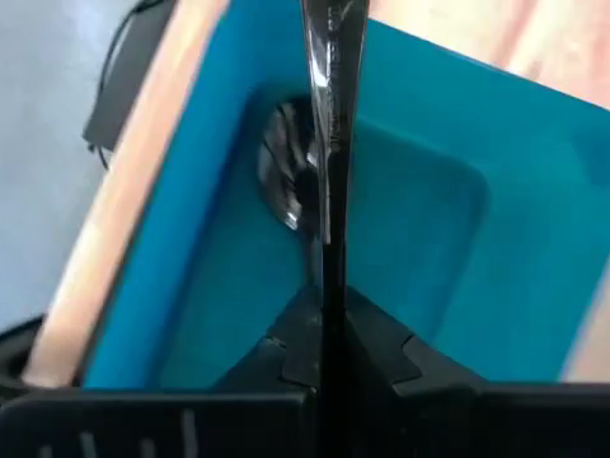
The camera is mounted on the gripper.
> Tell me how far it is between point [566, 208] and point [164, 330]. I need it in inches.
~6.1 in
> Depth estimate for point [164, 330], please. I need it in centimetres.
Estimated at 16.9 cm.
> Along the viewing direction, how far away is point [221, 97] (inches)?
It's roughly 5.4 in from the lens.
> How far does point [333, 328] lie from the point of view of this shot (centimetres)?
It's roughly 8.7 cm from the lens.
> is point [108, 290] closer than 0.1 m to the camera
no
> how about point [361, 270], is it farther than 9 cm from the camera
yes
